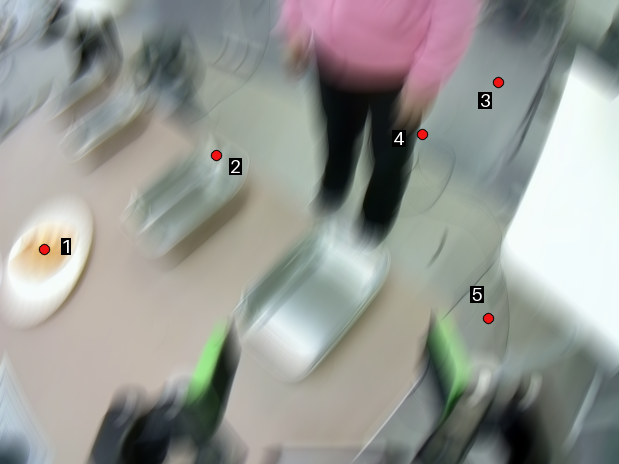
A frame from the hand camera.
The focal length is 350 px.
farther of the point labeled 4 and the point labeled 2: the point labeled 4
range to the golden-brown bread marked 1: 0.49 m
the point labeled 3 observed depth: 2.24 m
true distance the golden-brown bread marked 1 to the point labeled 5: 1.55 m
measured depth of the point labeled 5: 1.36 m
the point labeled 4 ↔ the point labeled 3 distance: 1.05 m
